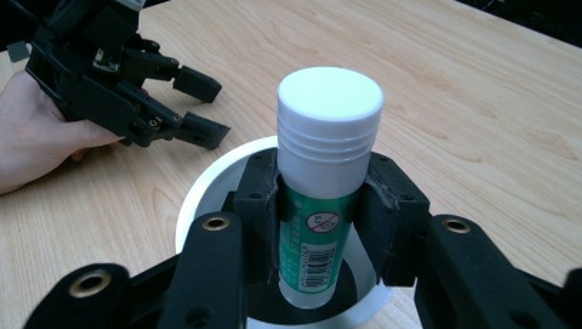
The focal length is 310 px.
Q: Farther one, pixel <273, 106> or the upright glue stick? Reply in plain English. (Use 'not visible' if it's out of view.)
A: I think pixel <273, 106>.
